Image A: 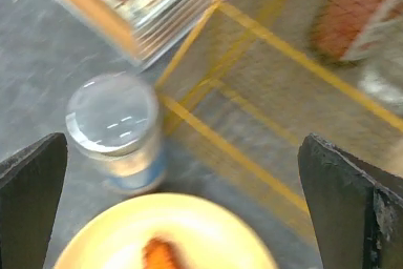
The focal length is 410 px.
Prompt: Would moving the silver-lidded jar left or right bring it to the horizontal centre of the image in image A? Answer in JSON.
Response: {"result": "right"}

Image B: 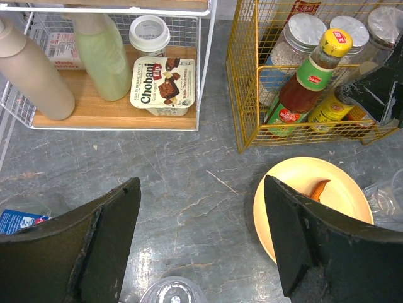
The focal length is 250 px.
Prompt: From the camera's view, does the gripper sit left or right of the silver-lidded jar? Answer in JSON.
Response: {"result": "left"}

